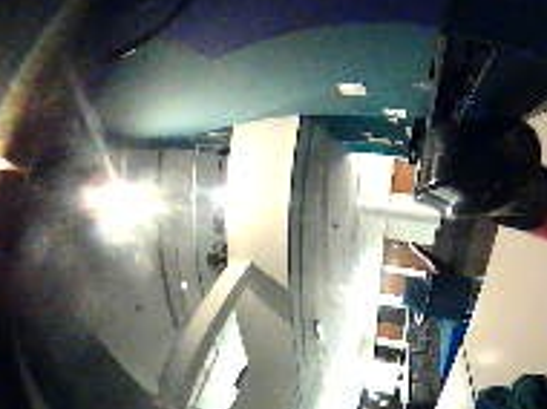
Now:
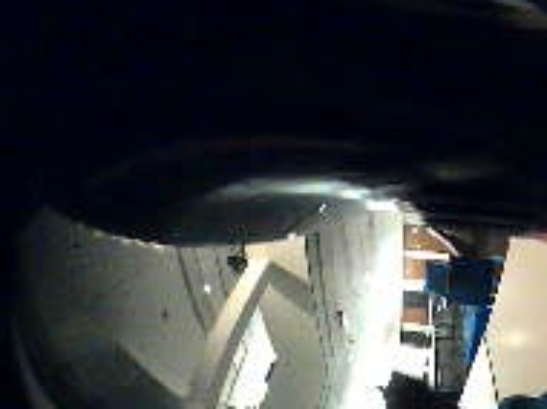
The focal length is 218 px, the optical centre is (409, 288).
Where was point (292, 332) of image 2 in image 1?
[266, 338]
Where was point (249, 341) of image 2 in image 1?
[221, 343]
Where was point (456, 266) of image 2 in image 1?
[434, 283]
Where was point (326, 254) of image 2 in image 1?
[307, 262]
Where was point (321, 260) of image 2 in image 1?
[301, 267]
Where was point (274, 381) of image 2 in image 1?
[245, 387]
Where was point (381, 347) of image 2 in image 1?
[354, 359]
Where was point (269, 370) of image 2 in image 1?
[240, 374]
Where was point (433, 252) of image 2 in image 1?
[411, 268]
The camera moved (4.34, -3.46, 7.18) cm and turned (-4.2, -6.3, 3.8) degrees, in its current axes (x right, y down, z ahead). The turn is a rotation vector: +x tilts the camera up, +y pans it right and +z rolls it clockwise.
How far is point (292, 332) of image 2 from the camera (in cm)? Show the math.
Same point in image 1: (266, 338)
Lens distortion: too large to triangulate
Depth by eye ≈ 395.6 cm
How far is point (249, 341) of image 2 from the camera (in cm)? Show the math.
Same point in image 1: (221, 343)
Lens distortion: too large to triangulate
Depth by eye ≈ 416.8 cm
